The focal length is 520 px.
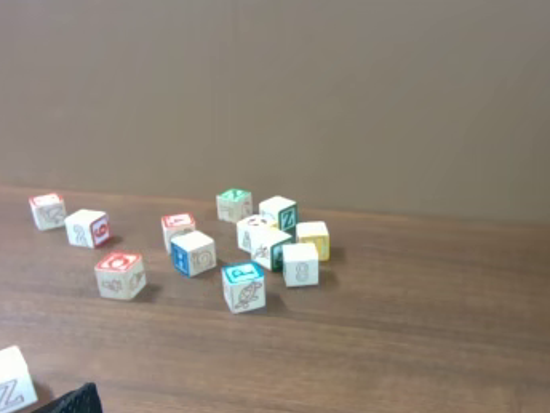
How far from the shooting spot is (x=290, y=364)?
37.7 cm

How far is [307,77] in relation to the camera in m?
0.593

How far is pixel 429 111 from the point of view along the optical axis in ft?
1.871

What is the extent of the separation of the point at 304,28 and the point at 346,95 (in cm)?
8.5

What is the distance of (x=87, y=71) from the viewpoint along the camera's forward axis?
2.166 ft

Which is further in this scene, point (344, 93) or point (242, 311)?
point (344, 93)

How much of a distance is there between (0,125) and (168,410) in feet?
1.721

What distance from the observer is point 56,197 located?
2.024ft

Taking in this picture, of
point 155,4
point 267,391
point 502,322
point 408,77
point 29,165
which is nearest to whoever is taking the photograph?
point 267,391

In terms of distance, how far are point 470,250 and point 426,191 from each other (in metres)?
0.109

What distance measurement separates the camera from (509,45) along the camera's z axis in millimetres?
520

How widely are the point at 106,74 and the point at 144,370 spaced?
1.317 feet

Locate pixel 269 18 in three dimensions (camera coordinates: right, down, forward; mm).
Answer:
(-3, -204, 578)

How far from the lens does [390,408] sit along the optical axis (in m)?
0.330

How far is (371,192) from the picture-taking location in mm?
629

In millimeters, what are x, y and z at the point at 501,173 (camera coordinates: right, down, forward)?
(264, -39, 575)

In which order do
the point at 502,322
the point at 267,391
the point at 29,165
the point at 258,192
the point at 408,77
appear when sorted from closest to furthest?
the point at 267,391 < the point at 502,322 < the point at 408,77 < the point at 258,192 < the point at 29,165

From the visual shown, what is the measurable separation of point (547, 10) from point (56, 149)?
60.8 cm

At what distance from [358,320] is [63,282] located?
10.66 inches

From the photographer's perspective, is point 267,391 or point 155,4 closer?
point 267,391

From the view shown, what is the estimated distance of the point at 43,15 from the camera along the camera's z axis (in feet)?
2.115

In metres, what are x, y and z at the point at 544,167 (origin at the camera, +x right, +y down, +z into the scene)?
(0.309, -0.046, 0.559)

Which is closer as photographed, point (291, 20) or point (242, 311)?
point (242, 311)
